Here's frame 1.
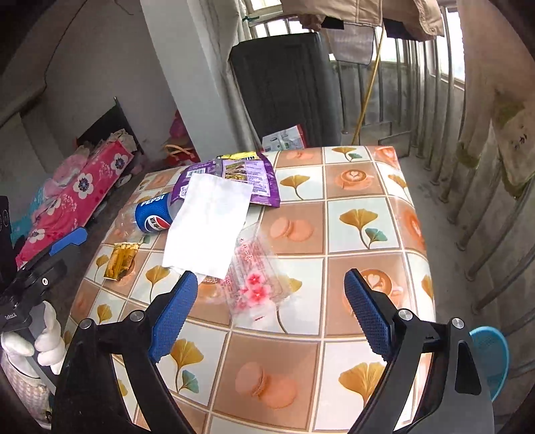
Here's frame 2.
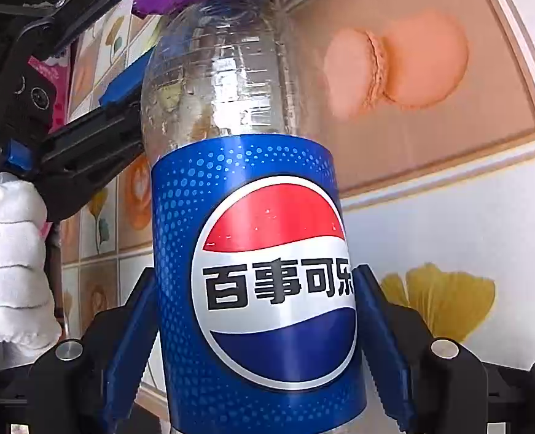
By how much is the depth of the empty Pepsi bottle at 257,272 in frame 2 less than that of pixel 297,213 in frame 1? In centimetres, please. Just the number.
20.6

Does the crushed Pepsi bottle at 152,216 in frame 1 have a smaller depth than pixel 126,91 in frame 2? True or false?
false

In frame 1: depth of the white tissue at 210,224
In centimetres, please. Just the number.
28.3

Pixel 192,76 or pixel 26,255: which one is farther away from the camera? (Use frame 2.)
pixel 26,255

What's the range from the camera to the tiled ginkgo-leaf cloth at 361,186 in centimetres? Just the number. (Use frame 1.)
30.2

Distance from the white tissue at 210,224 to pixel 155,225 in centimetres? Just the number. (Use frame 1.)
11.5

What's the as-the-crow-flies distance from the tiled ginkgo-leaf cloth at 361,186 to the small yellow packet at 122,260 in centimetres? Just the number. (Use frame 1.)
42.6

